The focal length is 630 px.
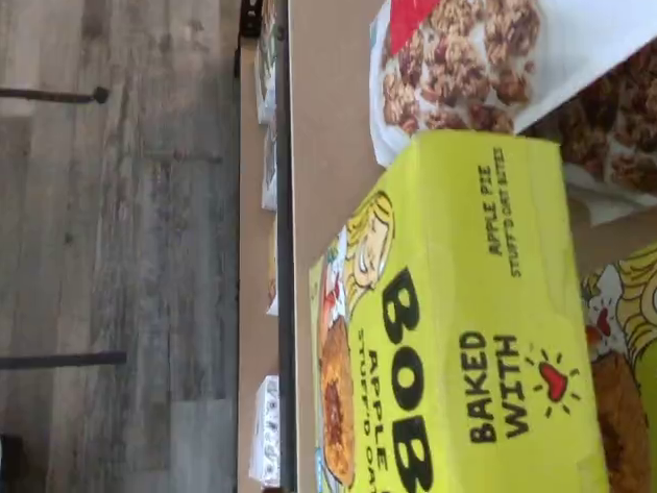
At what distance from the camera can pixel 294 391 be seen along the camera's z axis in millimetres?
324

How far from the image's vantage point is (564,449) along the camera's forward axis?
166 mm

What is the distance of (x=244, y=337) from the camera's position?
3.182 feet

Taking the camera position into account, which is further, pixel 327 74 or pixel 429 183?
pixel 327 74

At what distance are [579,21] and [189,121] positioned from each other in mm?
1005

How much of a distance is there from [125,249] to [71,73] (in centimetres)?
35.5

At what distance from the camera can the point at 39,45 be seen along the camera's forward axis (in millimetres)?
1164

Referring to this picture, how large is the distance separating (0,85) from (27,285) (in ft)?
1.224

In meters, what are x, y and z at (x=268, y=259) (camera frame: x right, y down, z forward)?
(-0.097, 0.020, 1.014)

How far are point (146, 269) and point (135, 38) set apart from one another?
18.14 inches

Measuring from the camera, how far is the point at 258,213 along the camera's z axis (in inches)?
41.07

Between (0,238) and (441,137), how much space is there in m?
1.008

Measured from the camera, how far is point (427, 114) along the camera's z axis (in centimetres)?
31.0

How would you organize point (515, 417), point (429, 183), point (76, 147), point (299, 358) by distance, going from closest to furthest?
point (515, 417) → point (429, 183) → point (299, 358) → point (76, 147)

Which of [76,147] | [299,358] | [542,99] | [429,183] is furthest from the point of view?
[76,147]

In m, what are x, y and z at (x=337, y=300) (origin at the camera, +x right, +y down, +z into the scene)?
(0.004, 0.023, 0.265)

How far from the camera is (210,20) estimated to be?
1.251m

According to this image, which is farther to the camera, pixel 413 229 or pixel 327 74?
pixel 327 74

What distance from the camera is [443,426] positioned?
0.163 m

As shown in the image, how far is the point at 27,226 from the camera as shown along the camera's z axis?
1043 mm

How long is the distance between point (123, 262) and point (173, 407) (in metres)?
0.253

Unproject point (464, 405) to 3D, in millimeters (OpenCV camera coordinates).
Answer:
(36, 42, 166)

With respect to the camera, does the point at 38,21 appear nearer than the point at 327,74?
No
